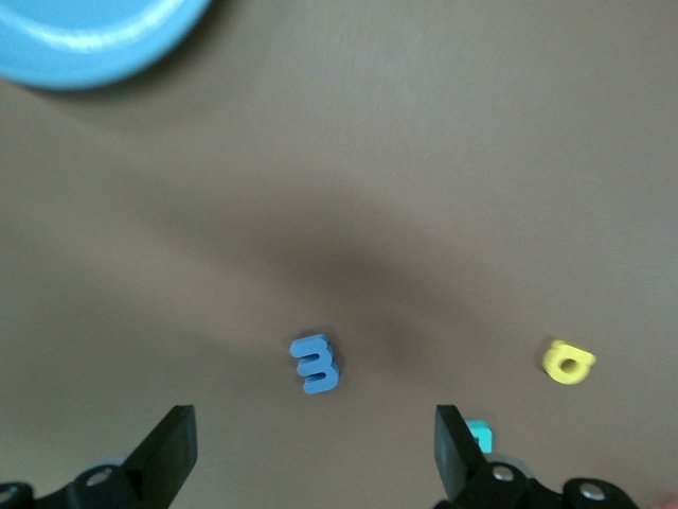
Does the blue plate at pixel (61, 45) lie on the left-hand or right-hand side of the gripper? left
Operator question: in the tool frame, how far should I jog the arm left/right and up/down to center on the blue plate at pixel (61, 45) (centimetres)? left 13.3; up 16.7
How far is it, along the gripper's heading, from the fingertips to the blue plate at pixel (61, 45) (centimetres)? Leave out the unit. 5.8
